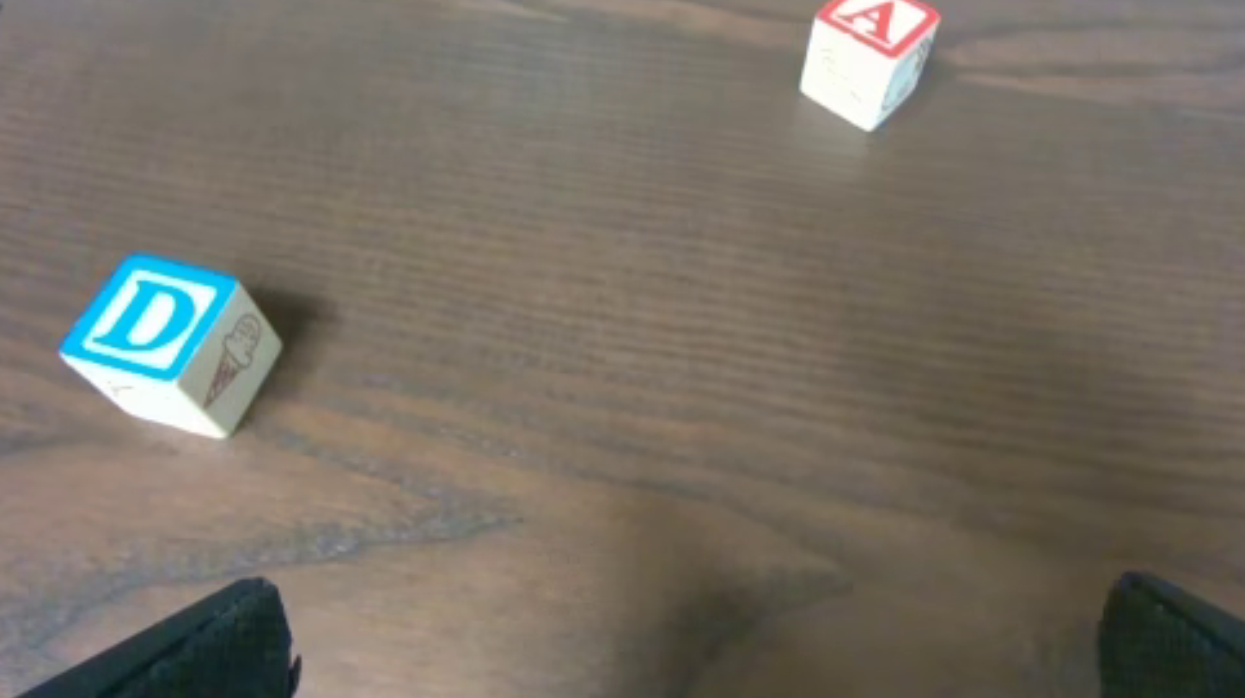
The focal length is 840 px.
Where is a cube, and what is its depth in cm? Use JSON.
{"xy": [168, 343], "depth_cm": 18.9}
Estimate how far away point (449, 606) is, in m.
0.192
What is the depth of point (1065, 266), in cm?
25.1
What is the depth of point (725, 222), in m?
0.253
